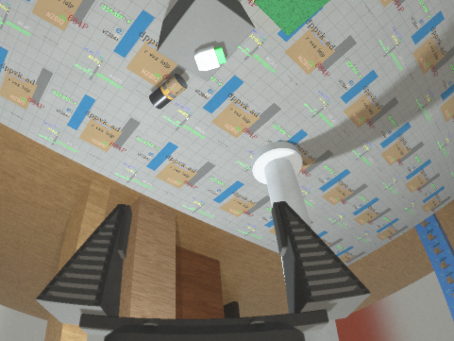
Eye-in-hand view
the plug located at (210, 58) vs the point at (357, 115) gripper proximity: the plug located at (210, 58)
the box located at (203, 25) vs the battery gripper proximity: the box
tool tip to the point at (251, 105): 34 cm
